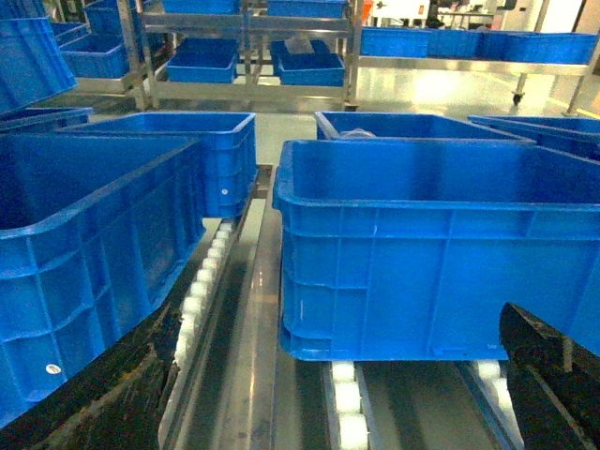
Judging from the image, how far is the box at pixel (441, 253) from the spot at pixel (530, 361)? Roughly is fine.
23 centimeters
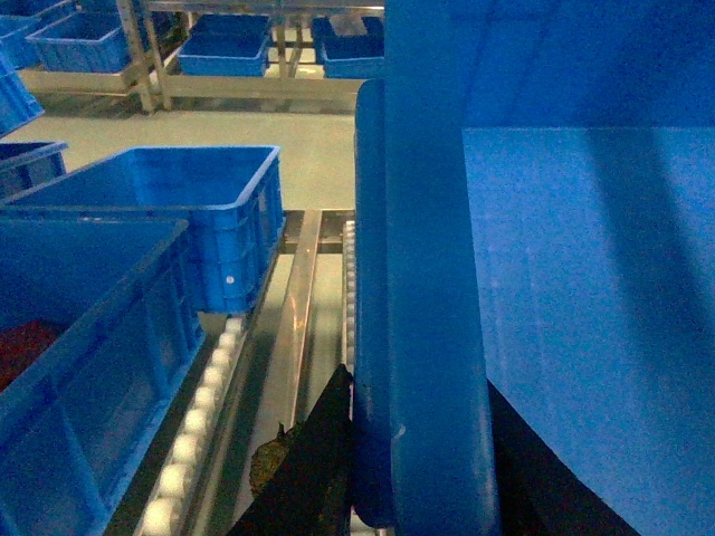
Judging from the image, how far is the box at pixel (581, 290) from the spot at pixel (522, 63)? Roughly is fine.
12 centimeters
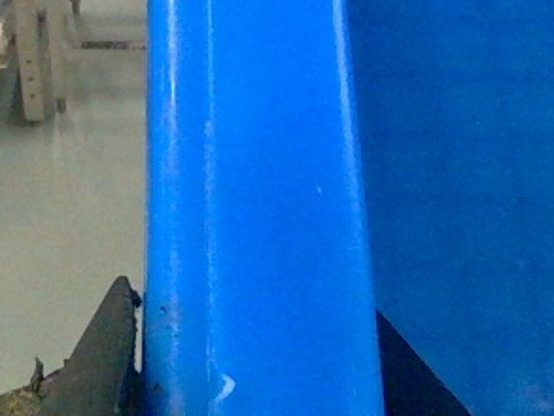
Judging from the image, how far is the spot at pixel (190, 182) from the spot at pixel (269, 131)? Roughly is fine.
1 centimeter
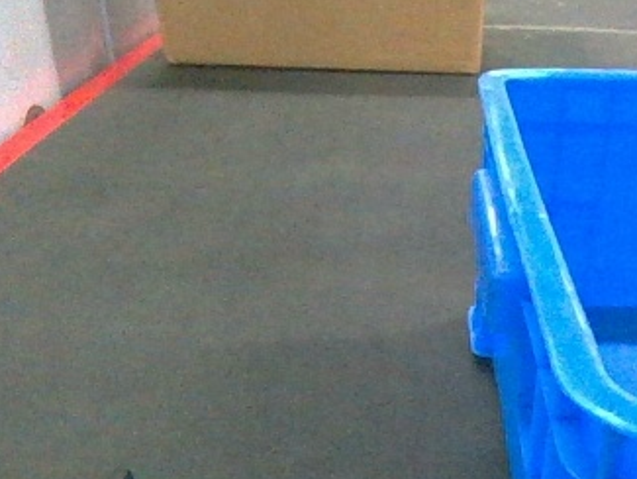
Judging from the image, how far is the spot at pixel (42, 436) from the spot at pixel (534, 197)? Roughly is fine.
31 centimeters
